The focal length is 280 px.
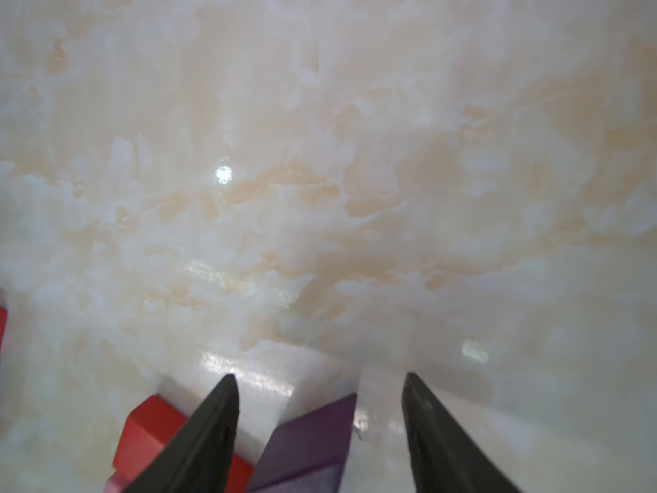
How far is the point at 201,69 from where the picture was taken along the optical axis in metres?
0.108

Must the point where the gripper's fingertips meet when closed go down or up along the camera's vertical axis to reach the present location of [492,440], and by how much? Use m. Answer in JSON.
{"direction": "down", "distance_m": 0.017}

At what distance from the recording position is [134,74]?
0.114 metres

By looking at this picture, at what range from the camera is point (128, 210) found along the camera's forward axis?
0.123 meters

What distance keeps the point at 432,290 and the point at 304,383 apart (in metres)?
0.063

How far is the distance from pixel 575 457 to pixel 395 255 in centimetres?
8.7

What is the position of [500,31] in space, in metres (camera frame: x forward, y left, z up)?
(0.087, -0.054, 0.063)

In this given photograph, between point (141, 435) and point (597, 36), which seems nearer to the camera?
point (597, 36)

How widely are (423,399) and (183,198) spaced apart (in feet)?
0.377

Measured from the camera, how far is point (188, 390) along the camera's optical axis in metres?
0.129

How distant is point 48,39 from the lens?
121 mm

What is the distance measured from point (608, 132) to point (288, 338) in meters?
0.125

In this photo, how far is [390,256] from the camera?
0.102m

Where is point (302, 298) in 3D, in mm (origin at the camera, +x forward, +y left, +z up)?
(111, 11, -19)

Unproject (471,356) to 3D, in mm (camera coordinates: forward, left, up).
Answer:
(101, -51, -36)

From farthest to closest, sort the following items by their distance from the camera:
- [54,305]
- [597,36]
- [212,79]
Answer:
1. [54,305]
2. [212,79]
3. [597,36]

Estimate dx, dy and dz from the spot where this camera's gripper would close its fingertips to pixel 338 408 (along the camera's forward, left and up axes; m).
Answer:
(0.013, -0.006, -0.011)

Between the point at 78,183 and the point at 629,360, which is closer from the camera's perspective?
the point at 629,360

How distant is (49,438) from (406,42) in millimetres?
254

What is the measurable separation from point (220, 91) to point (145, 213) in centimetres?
6.1

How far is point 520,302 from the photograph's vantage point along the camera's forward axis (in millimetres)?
95

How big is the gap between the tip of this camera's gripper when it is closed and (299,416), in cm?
3.0

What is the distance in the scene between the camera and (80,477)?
151mm

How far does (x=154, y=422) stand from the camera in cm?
12.1

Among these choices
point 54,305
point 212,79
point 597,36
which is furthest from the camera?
point 54,305

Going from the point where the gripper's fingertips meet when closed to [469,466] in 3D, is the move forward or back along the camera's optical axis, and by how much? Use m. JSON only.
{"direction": "back", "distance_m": 0.034}

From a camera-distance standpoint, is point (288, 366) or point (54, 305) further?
point (54, 305)
